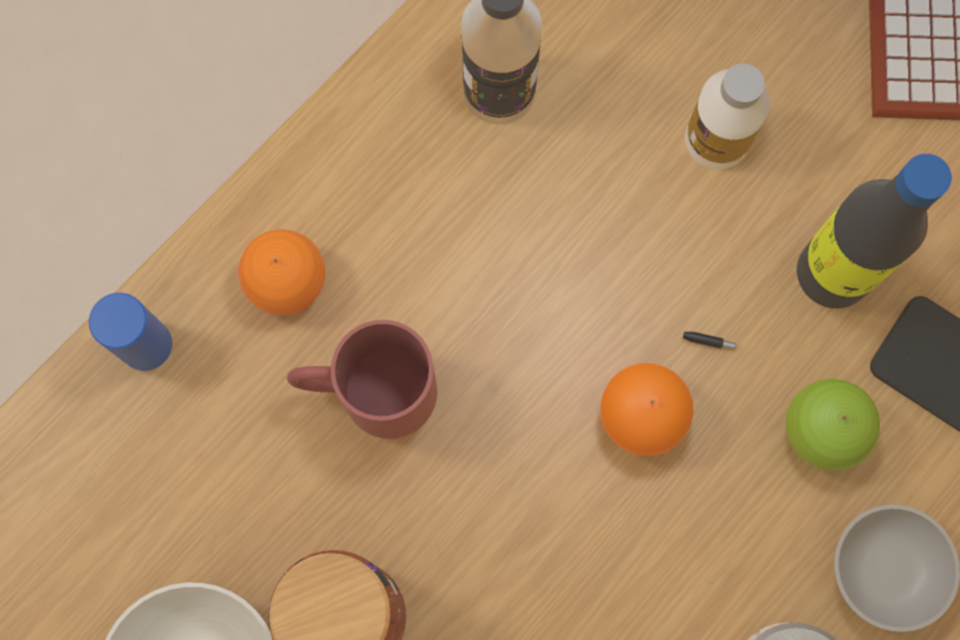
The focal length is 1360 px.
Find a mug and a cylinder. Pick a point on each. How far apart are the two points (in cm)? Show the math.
Mug: pixel (378, 378), depth ~ 105.2 cm
Cylinder: pixel (130, 331), depth ~ 97.6 cm
Difference across the image ~ 17.6 cm
Depth difference = 105.2 - 97.6 = 7.6 cm
Straight-line distance = sqrt(difference across the image**2 + depth difference**2) = sqrt(17.6**2 + 7.6**2) = 19.2 cm
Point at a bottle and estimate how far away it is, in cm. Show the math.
Location: (872, 233)
Opposite edges: (846, 198), (906, 259)
Apparent size = sqrt((906 - 846)**2 + (259 - 198)**2) = 86 px
Physical size ~ 5.8 cm
Depth = focal length * physical size / apparent size = 1360 * 5.8 / 86 = 91.7 cm
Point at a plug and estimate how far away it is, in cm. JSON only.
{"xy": [708, 340], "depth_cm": 105.4}
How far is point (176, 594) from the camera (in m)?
0.985
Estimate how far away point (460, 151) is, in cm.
109.8
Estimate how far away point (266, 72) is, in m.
1.875
